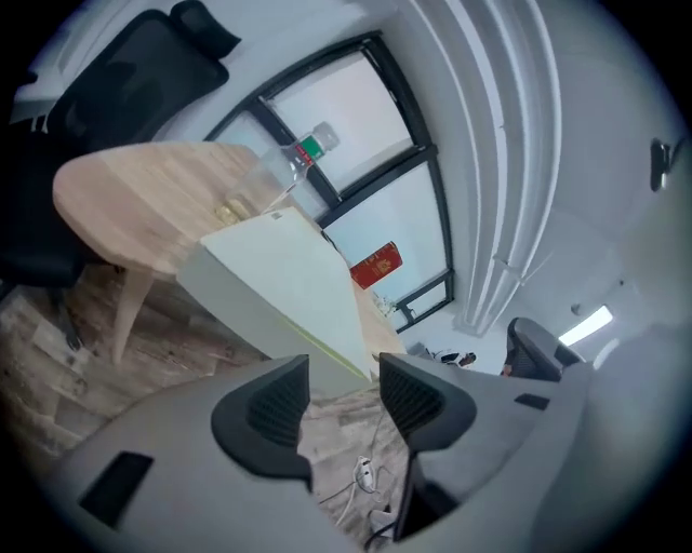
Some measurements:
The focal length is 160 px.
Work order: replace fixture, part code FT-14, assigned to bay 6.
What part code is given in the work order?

FT-14

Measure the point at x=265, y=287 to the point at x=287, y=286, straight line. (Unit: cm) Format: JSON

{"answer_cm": 2.9}

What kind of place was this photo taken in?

It looks like an indoor office or workroom with a wood-look floor.

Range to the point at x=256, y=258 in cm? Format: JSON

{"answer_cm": 13.3}

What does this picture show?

A fisheye view past a gripper's two dark jaws shows a pale box, a clear bottle and a red item near a wooden table, with black chairs and windows around the room.

